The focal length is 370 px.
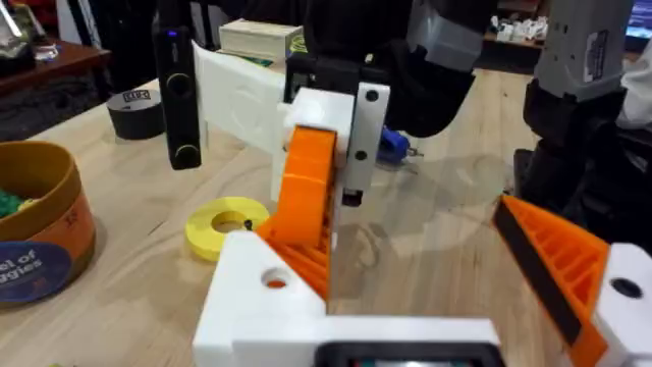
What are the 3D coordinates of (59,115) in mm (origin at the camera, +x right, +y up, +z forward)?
(-1838, 499, 2586)

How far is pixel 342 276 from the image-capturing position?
0.367 meters

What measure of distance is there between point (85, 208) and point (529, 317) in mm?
425

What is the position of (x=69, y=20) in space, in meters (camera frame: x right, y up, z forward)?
(-1.839, 1.206, 2.691)

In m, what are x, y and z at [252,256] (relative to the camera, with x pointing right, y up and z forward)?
(-0.027, -0.026, 0.139)

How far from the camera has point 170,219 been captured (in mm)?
430

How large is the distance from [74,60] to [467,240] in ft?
5.029

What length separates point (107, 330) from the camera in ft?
1.031

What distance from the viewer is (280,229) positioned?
0.159 m

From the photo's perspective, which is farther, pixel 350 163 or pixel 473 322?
pixel 350 163

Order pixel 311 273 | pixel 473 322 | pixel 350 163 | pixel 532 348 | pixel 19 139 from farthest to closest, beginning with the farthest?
1. pixel 19 139
2. pixel 532 348
3. pixel 350 163
4. pixel 311 273
5. pixel 473 322

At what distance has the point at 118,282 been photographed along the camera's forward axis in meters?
0.355

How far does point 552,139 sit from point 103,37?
2264 millimetres

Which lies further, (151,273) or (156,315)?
(151,273)

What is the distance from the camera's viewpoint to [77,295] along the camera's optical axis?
343 mm

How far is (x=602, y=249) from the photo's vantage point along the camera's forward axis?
0.542 feet

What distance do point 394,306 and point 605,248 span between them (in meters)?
0.203

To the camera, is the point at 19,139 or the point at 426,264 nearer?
the point at 426,264

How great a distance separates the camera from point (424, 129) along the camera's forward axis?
32.7 cm

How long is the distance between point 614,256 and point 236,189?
1.315 ft

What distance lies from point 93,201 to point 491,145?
0.572 meters

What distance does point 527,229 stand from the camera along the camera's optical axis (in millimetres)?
181

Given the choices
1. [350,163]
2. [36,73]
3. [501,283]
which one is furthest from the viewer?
[36,73]
